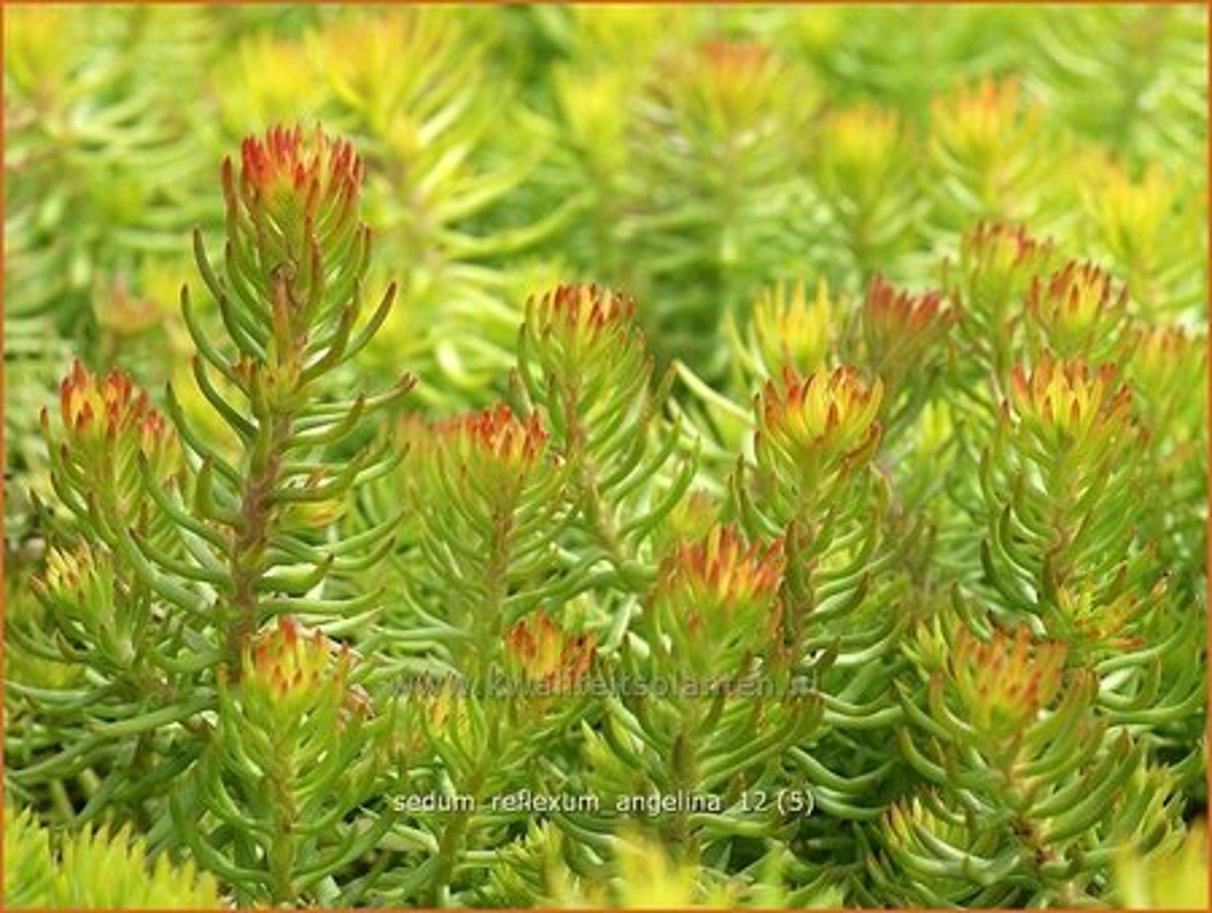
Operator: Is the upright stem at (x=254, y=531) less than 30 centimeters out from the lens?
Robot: no
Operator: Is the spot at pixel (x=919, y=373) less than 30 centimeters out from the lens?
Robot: no
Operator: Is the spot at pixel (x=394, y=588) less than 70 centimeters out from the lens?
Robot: yes
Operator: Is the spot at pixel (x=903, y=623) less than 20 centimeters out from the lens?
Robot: no
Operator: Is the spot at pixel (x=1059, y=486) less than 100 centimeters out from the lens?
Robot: yes
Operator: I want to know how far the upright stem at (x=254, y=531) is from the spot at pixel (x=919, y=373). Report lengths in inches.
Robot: 4.7
